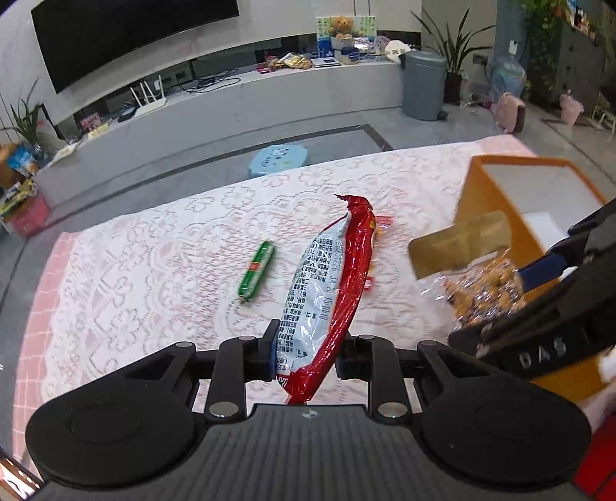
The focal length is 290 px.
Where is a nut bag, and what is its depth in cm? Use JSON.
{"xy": [326, 289], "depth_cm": 11.5}
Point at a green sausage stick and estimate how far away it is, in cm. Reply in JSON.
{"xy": [253, 277], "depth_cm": 33.0}
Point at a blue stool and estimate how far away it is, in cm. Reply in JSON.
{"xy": [274, 159], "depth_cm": 100.4}
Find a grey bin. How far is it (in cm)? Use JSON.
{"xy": [424, 68], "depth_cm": 118.9}
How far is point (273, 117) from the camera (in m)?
1.477
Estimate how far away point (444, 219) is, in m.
0.381
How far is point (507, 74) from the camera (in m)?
1.448
